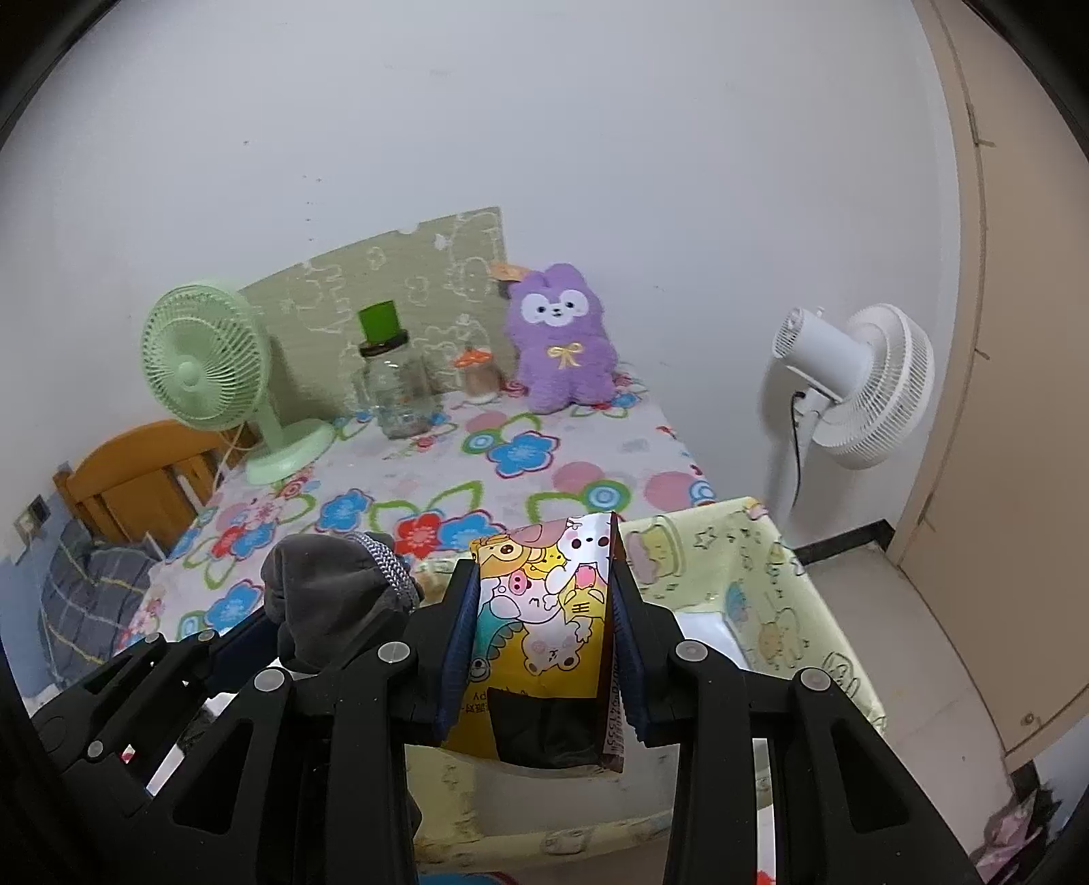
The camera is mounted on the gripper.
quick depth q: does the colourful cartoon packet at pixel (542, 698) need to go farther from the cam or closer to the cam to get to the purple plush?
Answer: Farther.
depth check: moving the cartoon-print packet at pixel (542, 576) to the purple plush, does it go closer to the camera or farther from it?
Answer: Farther.
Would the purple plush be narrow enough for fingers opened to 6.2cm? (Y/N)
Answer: N.
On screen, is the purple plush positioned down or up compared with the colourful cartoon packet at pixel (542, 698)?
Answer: Up.
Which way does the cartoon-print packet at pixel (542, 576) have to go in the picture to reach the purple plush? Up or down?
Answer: Up.
